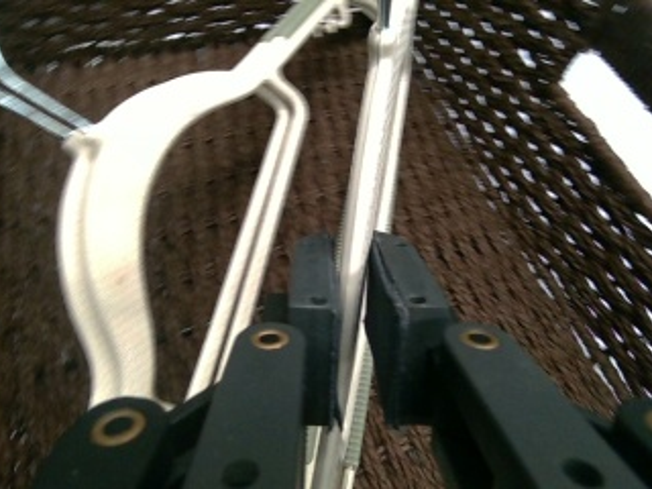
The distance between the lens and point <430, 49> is 287 mm.
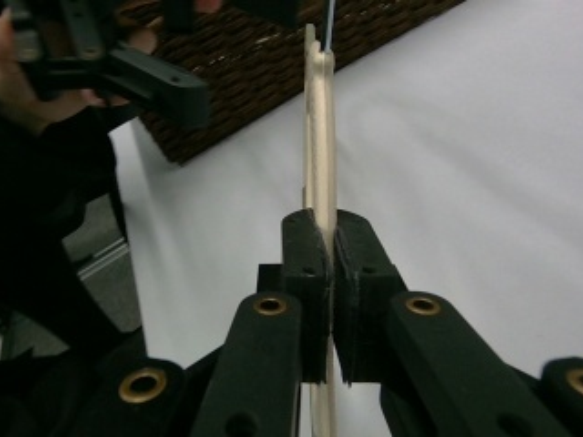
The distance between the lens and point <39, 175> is 291 mm.
